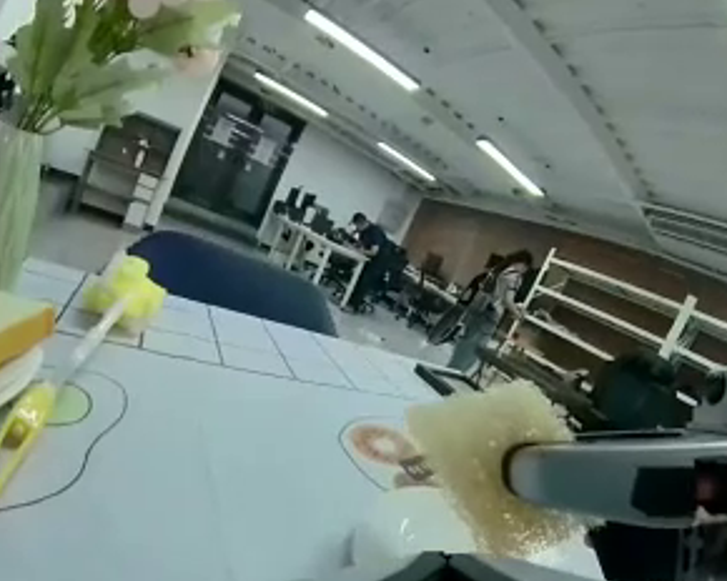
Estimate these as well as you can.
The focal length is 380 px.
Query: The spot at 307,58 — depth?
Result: 14.9 ft
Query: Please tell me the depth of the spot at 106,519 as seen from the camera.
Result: 0.4 ft
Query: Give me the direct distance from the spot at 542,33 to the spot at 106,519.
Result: 11.1 ft
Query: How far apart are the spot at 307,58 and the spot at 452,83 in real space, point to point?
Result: 6.2 ft
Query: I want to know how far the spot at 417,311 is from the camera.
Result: 15.6 ft
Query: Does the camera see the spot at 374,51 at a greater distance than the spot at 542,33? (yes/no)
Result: yes
